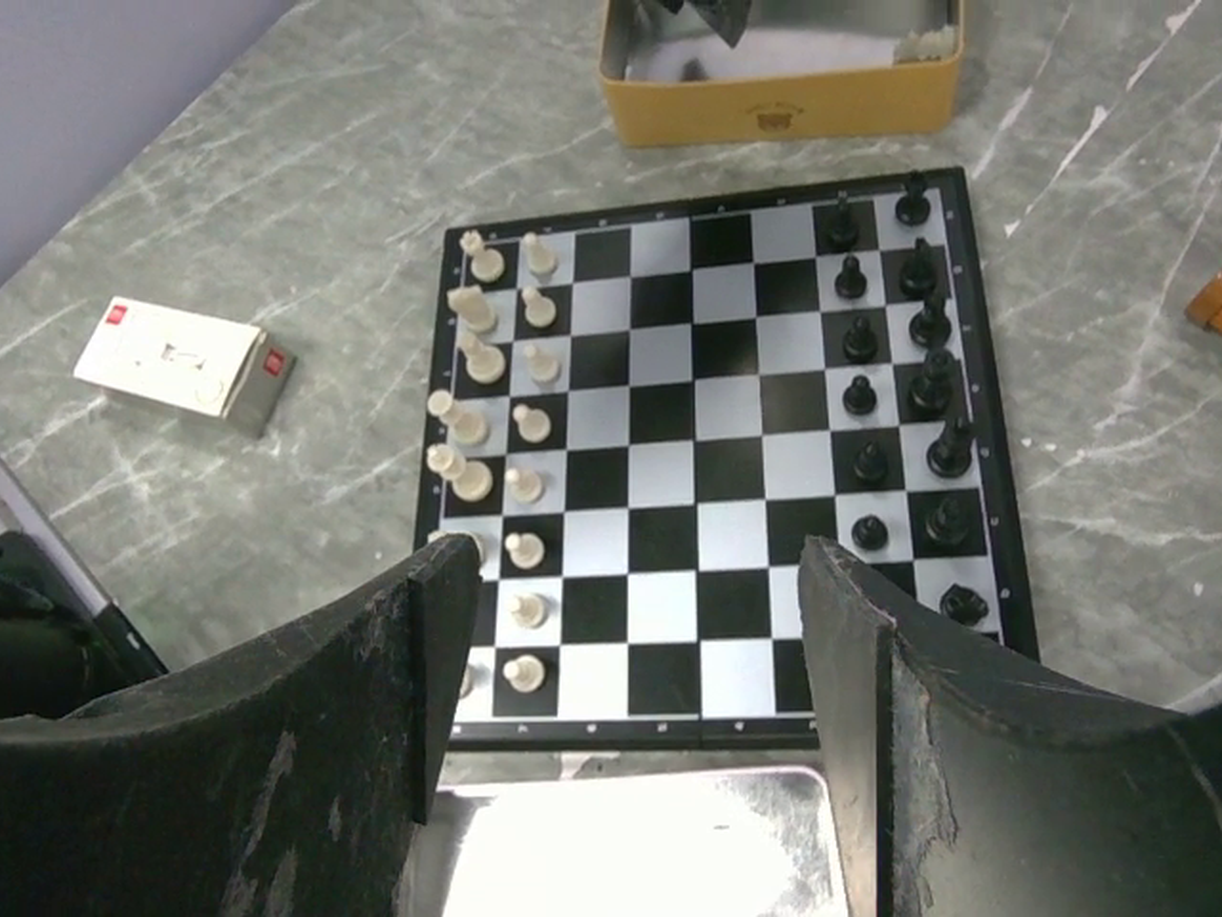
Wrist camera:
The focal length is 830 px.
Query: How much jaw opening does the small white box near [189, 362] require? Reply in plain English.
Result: The small white box near [189, 362] is roughly 54 mm across.
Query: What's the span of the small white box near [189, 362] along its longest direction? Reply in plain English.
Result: The span of the small white box near [189, 362] along its longest direction is 113 mm.
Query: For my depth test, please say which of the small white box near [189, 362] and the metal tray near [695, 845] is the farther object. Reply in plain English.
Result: Comparing the small white box near [189, 362] with the metal tray near [695, 845], the object at greater depth is the small white box.
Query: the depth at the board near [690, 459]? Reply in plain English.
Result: The depth of the board near [690, 459] is 396 mm.
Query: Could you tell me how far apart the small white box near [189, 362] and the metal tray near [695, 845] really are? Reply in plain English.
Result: As the crow flies, the small white box near [189, 362] to the metal tray near [695, 845] is 363 mm.
